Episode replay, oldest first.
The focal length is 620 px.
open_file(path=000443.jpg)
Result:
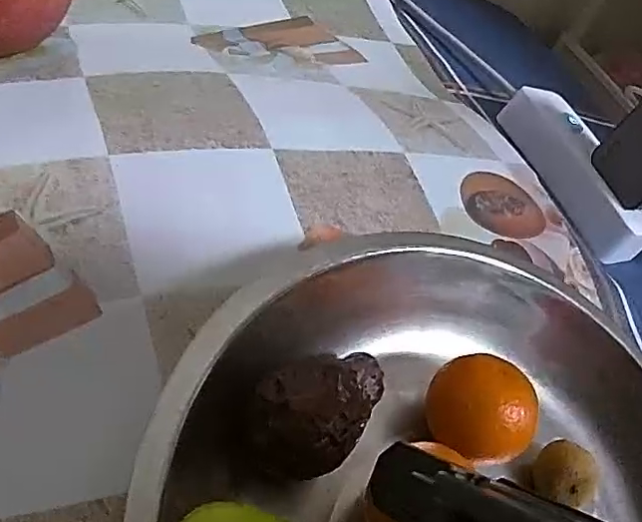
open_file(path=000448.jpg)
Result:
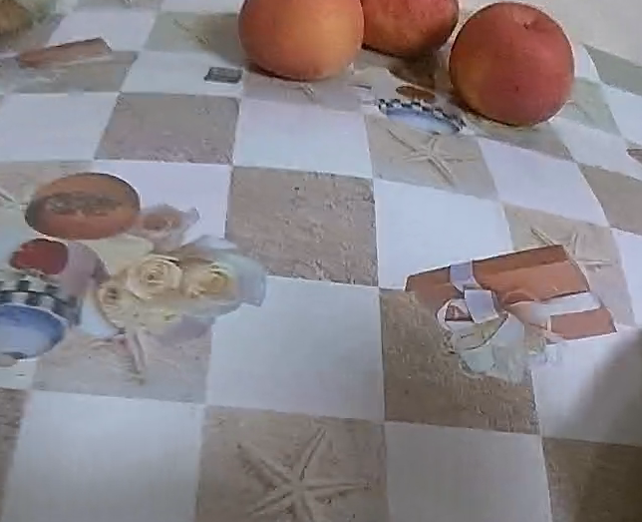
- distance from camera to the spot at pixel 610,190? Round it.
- approx. 0.33 m
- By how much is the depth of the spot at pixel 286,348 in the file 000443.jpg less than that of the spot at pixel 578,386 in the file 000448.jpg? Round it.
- 0.06 m
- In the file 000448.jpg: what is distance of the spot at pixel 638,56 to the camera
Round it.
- approx. 0.48 m
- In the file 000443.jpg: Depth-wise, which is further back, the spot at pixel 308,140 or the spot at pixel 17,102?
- the spot at pixel 308,140
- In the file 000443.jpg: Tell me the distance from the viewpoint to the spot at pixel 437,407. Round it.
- approx. 0.19 m
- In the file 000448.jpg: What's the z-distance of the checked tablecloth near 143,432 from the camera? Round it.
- approx. 0.20 m
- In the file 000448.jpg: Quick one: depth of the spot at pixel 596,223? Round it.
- approx. 0.30 m
